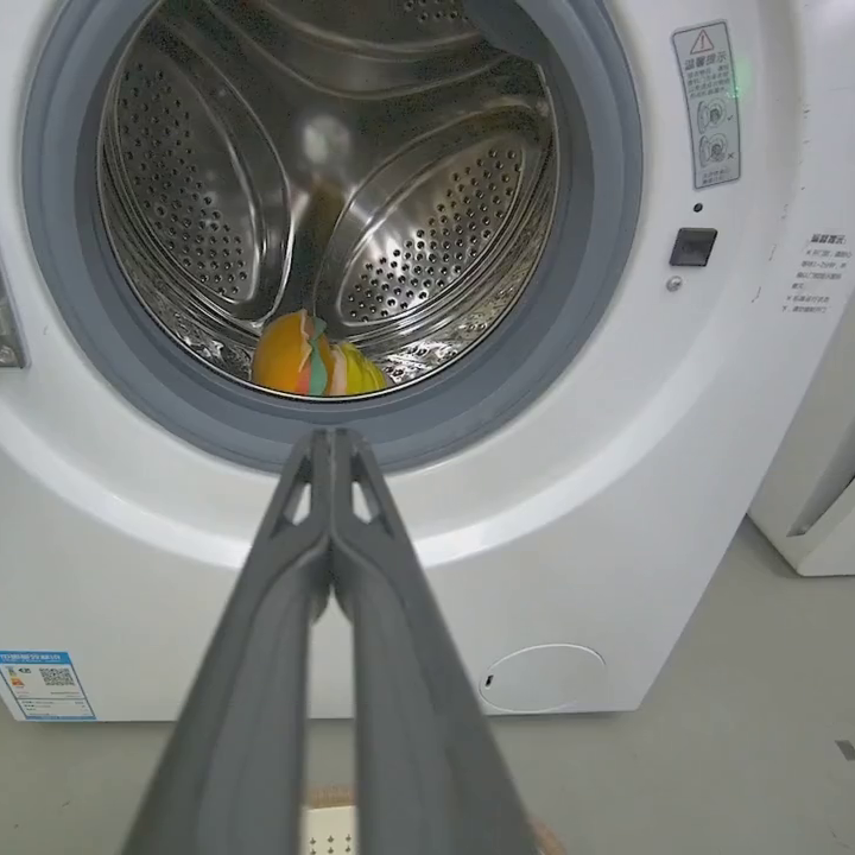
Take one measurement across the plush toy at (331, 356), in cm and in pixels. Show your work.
Real size ≈ 11.6 cm
Edges: (260, 345), (374, 364)
Size in the image = √((374 − 260)² + (364 − 345)²) = 116 px
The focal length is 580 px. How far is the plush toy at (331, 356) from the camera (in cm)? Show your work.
Depth = focal length × real size ÷ size in the image = 580 × 11.6 ÷ 116 = 58.0 cm
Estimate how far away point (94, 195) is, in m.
0.344
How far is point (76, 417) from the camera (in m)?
0.393
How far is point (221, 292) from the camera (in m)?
0.743
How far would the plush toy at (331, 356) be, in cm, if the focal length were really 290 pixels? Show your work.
Depth = focal length × real size ÷ size in the image = 290 × 11.6 ÷ 116 = 29.0 cm
